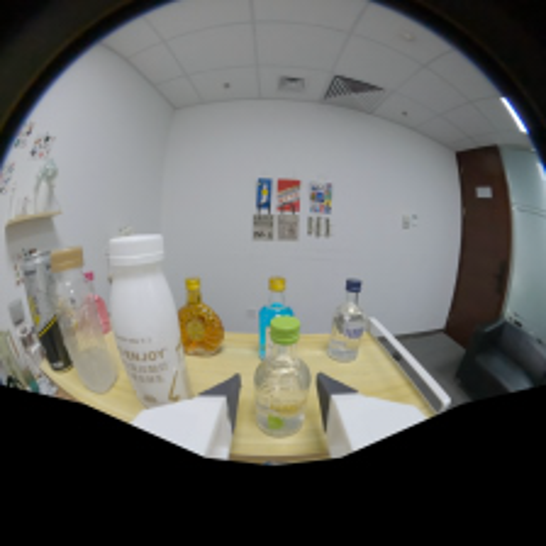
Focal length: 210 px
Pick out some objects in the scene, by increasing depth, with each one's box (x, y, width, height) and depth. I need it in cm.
1. clear bottle tan cap: [110, 234, 53, 32], 10.6 cm
2. white plastic bottle: [110, 234, 80, 173], 10.9 cm
3. clear bottle blue cap: [346, 278, 15, 14], 22.4 cm
4. blue liquid bottle: [258, 275, 34, 86], 22.8 cm
5. colorful wall poster: [256, 178, 17, 36], 178.8 cm
6. colorful wall poster: [278, 178, 22, 36], 179.8 cm
7. colorful wall poster: [310, 183, 22, 31], 180.4 cm

